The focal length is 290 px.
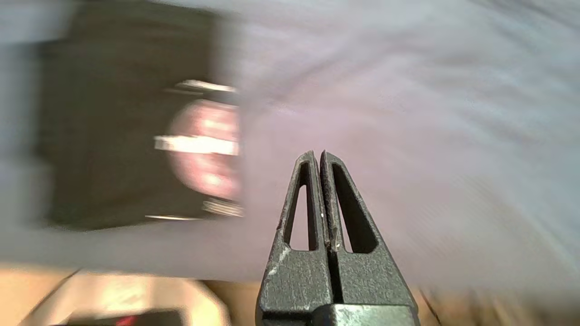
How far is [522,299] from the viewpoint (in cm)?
40.5

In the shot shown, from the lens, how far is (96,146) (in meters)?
0.387

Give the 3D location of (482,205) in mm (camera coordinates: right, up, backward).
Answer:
(273, -57, -417)

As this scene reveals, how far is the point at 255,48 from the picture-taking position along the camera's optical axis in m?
0.459

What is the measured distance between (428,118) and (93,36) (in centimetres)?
50.2

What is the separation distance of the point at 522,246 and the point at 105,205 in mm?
570

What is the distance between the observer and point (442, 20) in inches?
18.95

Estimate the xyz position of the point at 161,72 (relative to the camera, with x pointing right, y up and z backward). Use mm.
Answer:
(-183, 131, -413)

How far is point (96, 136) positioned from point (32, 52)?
0.178 metres

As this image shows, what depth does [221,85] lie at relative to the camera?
0.440m

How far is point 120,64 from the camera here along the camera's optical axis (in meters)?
0.408

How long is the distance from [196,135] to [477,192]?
1.333 ft

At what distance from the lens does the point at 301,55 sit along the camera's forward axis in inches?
17.91

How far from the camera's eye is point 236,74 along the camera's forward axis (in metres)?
0.447

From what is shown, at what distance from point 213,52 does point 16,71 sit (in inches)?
11.05

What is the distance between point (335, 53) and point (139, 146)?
1.036ft

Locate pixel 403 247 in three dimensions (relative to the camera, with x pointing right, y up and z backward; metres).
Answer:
(0.153, -0.112, -0.399)

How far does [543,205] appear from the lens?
422 mm
